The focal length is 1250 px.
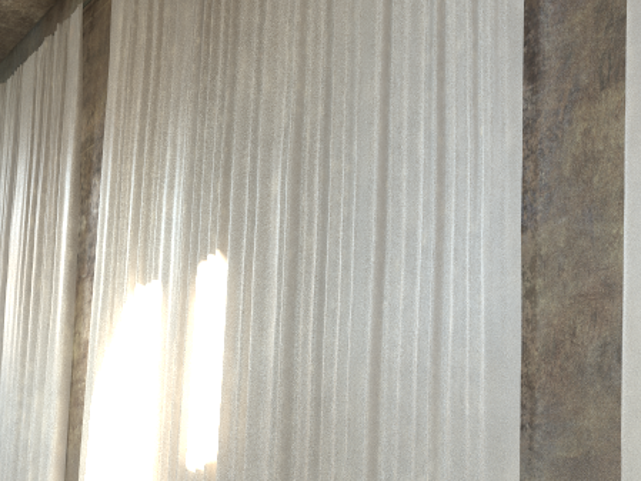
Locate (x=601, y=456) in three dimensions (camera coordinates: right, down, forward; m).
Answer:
(1.66, 1.27, 7.36)

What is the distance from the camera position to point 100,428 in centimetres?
1375

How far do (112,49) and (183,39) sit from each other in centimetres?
218

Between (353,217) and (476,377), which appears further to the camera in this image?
(353,217)

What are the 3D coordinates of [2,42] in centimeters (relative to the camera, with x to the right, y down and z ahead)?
(-494, -305, 1974)

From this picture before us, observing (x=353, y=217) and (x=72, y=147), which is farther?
(x=72, y=147)

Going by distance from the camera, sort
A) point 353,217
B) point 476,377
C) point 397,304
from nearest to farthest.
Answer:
point 476,377, point 397,304, point 353,217

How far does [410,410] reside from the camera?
28.9 ft

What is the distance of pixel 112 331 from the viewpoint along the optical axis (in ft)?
46.1

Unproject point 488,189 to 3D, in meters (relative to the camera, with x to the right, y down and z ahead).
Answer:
(1.12, -0.33, 8.47)

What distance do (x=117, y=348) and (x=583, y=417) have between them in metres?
7.35

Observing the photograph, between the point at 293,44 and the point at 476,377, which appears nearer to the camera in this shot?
the point at 476,377

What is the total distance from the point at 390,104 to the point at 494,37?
1290mm

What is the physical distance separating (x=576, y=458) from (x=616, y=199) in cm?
158

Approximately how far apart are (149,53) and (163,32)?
0.41m

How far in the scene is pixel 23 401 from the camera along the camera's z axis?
650 inches

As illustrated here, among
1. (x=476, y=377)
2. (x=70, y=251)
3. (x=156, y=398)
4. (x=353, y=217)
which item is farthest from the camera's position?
(x=70, y=251)

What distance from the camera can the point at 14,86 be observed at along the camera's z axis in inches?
746

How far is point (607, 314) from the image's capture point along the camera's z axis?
7537 millimetres

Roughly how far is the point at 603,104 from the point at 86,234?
9.17m

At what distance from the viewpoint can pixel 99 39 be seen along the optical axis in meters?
16.4

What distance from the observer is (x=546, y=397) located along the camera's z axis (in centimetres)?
787

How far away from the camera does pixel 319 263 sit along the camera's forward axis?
10.3 metres
